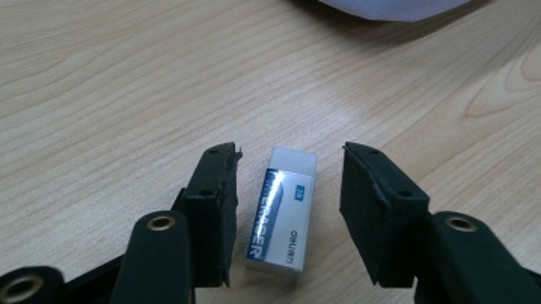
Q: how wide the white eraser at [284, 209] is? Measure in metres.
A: Approximately 0.018 metres.
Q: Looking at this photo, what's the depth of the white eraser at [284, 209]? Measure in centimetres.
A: I'd estimate 10.8 centimetres.
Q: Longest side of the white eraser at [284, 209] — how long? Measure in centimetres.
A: Roughly 4.3 centimetres.
